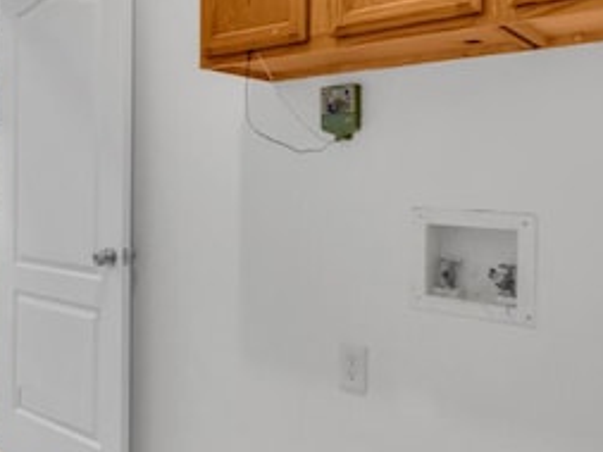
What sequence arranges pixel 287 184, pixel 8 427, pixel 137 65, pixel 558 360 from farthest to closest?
pixel 8 427 > pixel 137 65 > pixel 287 184 > pixel 558 360

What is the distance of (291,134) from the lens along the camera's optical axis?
1882 mm

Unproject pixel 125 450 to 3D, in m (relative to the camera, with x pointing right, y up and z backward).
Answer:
(-0.63, -0.78, -2.25)

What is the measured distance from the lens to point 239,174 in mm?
2006

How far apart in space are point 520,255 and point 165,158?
123 cm

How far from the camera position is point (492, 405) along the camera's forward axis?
5.23 ft

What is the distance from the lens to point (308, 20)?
148 cm

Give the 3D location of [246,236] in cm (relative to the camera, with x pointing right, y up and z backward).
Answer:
(-18, -3, -201)

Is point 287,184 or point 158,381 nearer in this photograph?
point 287,184

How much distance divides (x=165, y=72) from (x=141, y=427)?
1.29 meters

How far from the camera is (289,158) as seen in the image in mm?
1892

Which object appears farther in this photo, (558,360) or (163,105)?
(163,105)

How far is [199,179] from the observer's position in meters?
2.11

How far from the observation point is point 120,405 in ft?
7.29

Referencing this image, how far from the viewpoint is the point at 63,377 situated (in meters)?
2.41

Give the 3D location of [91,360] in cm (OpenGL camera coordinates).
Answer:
(-78, -49, -231)

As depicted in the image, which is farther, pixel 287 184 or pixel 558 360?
pixel 287 184

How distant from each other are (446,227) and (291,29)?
0.63 m

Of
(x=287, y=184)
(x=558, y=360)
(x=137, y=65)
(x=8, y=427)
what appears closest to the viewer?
(x=558, y=360)

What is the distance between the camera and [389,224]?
172 cm

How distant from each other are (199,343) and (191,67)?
935 mm

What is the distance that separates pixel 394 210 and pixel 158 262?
0.95 metres

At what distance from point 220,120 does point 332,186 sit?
48 cm
